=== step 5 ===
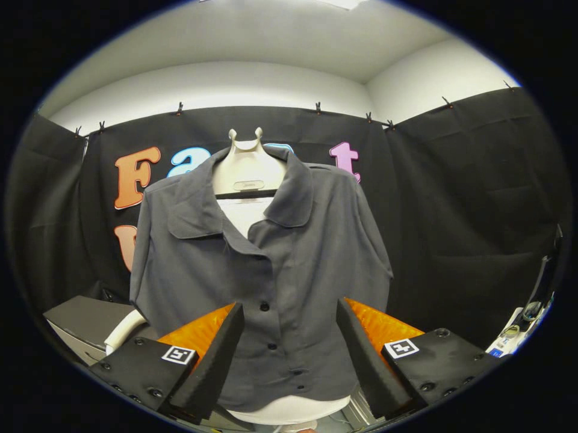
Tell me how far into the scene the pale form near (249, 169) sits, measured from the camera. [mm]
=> 312 millimeters
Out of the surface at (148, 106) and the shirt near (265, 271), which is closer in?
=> the shirt near (265, 271)
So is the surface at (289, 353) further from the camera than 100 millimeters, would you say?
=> yes
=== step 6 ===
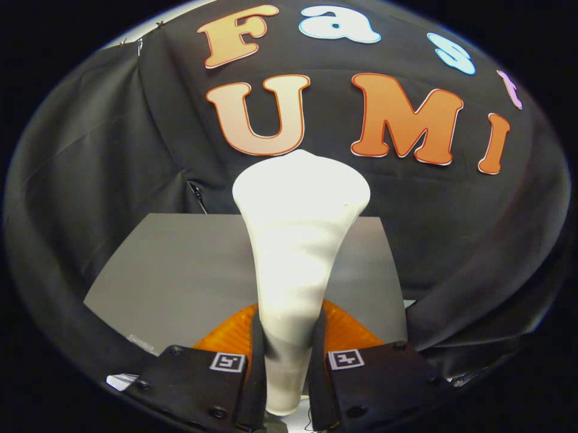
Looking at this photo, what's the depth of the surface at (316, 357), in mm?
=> 67 millimeters
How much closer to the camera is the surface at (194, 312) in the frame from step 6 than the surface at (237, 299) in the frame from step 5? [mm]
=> 64 millimeters
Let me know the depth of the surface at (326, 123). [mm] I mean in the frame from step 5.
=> 958 millimeters
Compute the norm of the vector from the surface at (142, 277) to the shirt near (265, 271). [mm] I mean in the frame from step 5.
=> 202 millimeters
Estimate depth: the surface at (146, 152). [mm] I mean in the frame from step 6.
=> 539 millimeters
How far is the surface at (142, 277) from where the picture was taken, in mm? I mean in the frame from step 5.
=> 223 millimeters
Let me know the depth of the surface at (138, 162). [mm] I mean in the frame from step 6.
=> 517 millimeters
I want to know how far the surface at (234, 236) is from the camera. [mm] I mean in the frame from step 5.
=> 268 millimeters
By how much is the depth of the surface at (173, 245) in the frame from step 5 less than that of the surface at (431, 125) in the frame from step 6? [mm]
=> 143 millimeters
